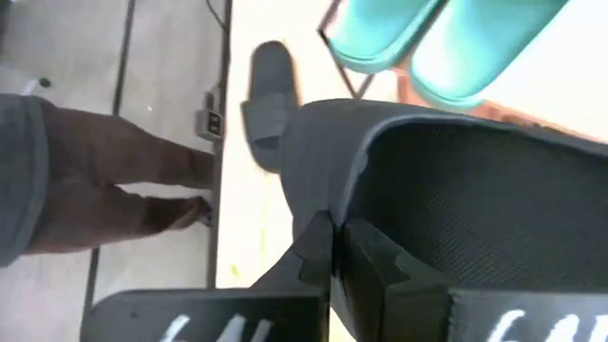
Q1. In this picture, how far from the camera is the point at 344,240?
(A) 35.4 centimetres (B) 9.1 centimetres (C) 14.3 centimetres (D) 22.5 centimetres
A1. (B)

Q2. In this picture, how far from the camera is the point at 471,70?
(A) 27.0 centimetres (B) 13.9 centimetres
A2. (A)

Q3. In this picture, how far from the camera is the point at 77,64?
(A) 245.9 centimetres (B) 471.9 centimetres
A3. (A)

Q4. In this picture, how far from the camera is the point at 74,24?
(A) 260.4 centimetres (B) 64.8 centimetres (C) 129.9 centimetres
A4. (A)

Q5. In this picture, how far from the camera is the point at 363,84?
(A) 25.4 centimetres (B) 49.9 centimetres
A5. (B)

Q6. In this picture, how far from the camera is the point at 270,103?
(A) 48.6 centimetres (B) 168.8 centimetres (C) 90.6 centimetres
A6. (A)

